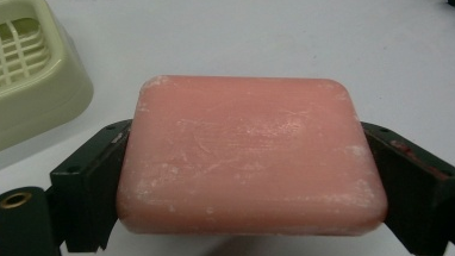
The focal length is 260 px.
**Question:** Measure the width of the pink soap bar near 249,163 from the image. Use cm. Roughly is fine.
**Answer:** 5 centimetres

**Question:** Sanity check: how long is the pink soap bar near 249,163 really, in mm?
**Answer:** 70 millimetres

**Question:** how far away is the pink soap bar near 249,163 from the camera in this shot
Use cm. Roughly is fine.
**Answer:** 7 centimetres

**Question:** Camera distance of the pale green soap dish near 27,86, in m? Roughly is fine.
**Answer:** 0.12 metres

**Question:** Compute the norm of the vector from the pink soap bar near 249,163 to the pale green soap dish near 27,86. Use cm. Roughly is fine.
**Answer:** 12 centimetres

